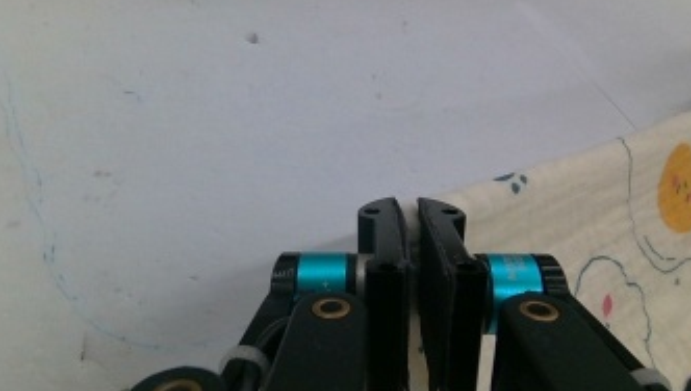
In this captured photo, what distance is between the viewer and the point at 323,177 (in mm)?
165

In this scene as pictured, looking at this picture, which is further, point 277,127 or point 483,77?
point 483,77

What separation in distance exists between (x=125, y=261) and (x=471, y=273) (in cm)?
9.8

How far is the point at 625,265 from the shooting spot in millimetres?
178

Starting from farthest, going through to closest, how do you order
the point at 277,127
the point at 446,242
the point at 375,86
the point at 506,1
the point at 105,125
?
the point at 506,1, the point at 375,86, the point at 277,127, the point at 105,125, the point at 446,242

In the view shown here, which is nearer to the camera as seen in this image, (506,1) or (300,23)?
(300,23)

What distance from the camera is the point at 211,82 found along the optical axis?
176mm

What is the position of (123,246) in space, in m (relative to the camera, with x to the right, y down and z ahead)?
(-0.063, 0.015, 0.130)

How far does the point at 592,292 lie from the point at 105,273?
0.166 meters

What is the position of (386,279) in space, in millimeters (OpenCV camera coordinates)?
(7, 15, 78)

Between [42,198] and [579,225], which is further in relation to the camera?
[579,225]

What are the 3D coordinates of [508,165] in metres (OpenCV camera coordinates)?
(0.073, -0.013, 0.200)

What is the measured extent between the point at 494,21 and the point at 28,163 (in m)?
0.243

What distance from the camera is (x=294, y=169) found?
0.164 meters

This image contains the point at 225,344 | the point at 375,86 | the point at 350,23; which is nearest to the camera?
the point at 225,344

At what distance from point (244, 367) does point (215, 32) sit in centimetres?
16.3

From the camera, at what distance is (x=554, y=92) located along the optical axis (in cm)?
24.5

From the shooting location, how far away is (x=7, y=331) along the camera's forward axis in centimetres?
11.0

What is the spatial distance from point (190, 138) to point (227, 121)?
0.015 metres

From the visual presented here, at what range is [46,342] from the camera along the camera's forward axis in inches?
4.38

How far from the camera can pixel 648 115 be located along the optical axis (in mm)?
263

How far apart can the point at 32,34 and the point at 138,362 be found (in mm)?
125

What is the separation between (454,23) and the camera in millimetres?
254
